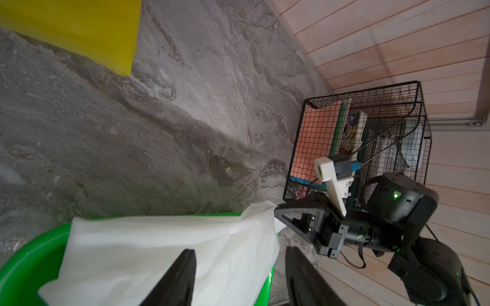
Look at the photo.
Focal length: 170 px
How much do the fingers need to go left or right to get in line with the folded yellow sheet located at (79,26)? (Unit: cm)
left by 19.2
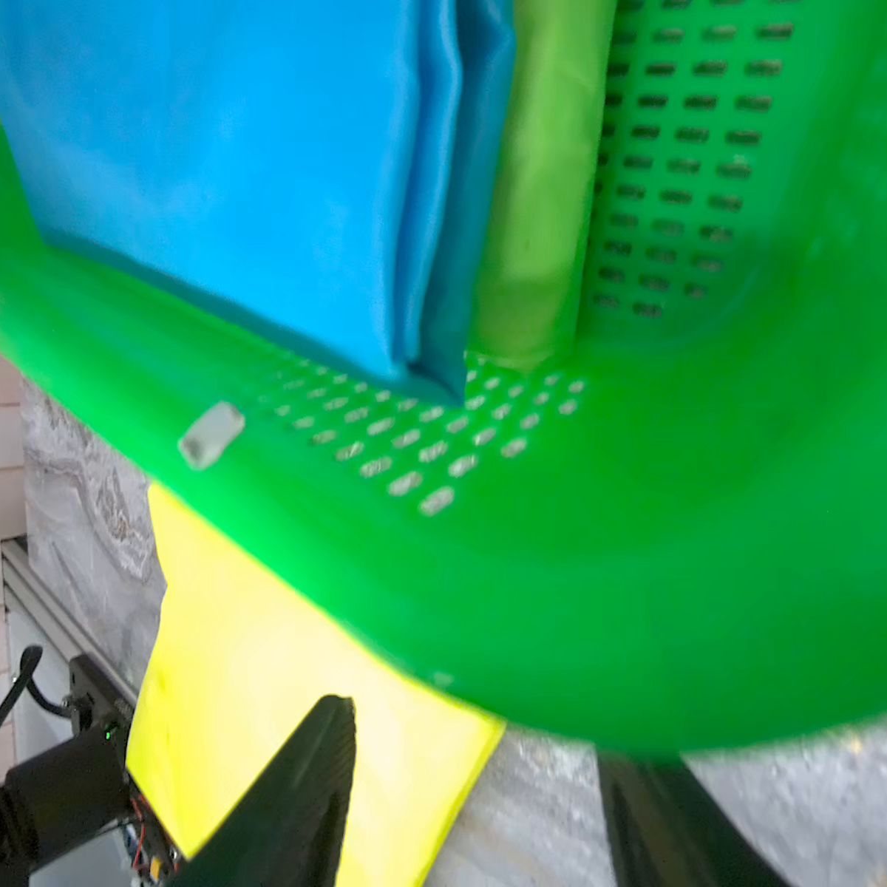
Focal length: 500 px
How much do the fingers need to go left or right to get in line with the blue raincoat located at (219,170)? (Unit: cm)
left by 6.5
